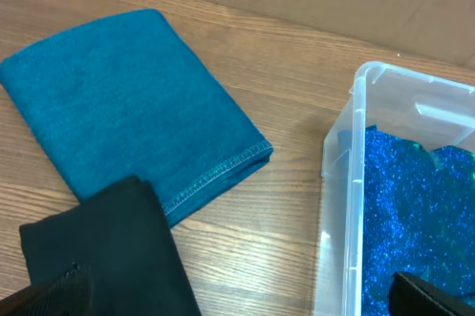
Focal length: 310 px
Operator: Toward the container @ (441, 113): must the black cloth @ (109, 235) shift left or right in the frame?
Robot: right
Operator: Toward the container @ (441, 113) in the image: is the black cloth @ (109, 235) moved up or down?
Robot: up
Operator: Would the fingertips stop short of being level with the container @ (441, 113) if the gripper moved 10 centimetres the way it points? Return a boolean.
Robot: true
